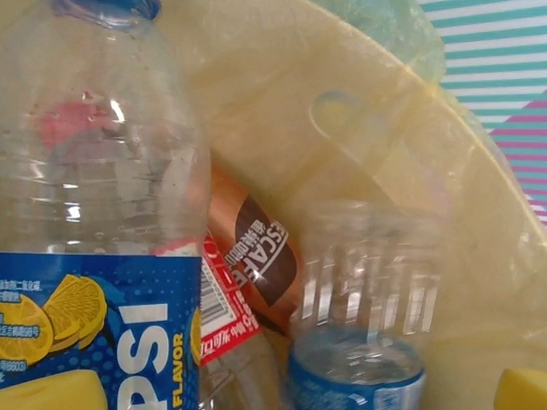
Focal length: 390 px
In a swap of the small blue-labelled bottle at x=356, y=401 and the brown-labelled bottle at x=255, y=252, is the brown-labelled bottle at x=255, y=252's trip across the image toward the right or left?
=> Right
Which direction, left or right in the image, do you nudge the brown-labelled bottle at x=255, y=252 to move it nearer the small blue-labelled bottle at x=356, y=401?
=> Right
